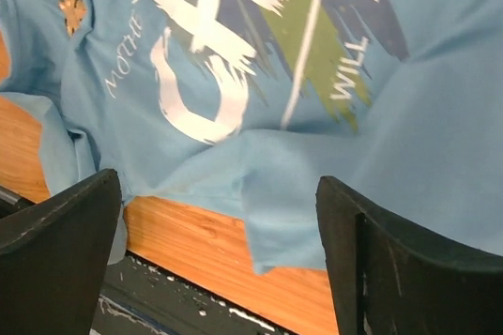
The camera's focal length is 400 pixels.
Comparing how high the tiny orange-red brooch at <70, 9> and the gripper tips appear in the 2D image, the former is higher.
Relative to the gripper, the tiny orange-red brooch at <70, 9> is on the left.
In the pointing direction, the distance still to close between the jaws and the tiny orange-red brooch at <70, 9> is 24 cm.
